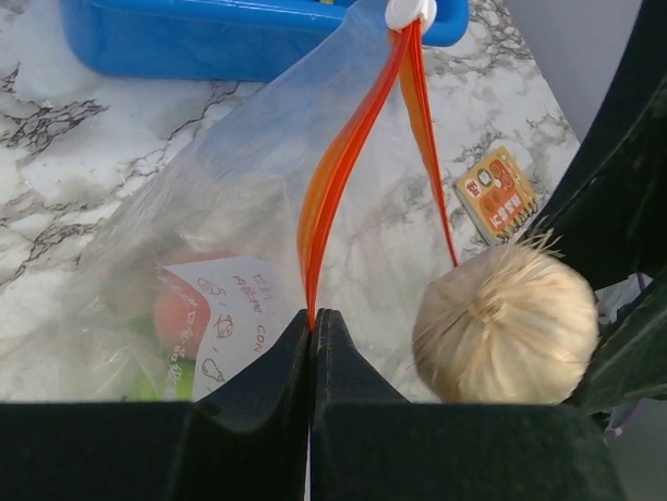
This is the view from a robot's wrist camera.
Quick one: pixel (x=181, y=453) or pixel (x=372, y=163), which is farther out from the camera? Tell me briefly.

My answer is pixel (x=372, y=163).

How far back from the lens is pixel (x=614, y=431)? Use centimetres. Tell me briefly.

Estimated at 53.7 centimetres.

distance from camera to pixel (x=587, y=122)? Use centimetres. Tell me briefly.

67.4 centimetres or so.

